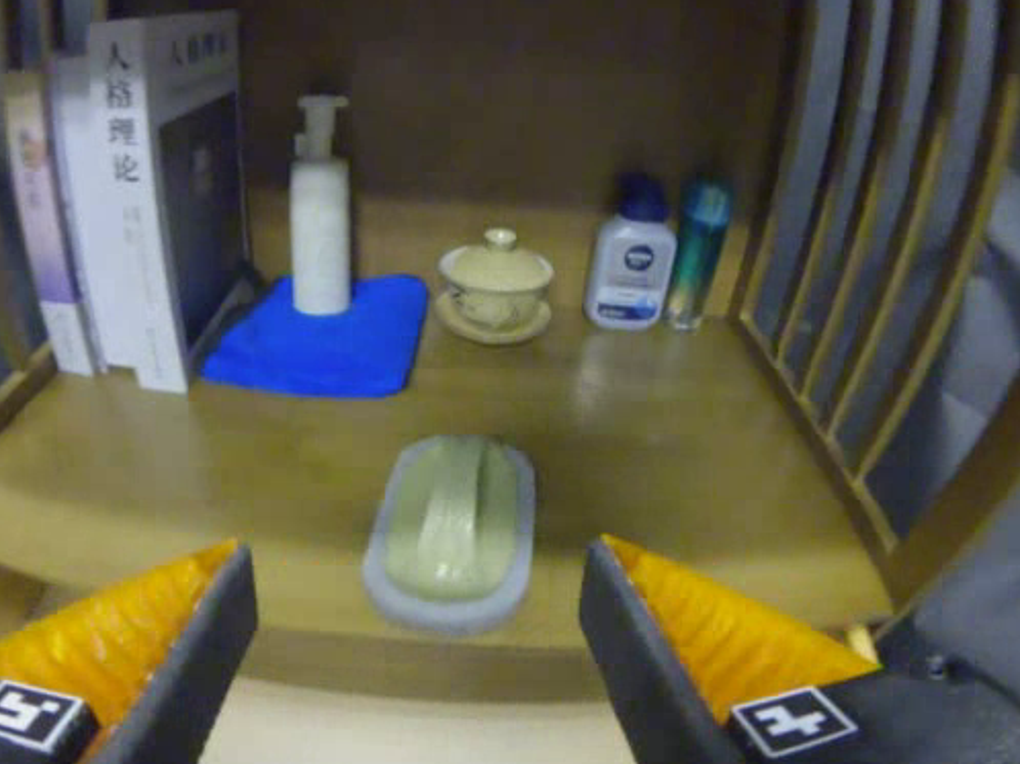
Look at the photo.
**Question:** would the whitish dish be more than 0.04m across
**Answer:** yes

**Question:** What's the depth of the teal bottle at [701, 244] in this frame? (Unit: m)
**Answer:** 0.496m

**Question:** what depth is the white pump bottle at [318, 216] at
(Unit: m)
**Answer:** 0.480m

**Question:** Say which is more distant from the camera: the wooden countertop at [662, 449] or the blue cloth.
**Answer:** the blue cloth

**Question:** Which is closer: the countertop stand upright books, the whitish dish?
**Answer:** the countertop stand upright books

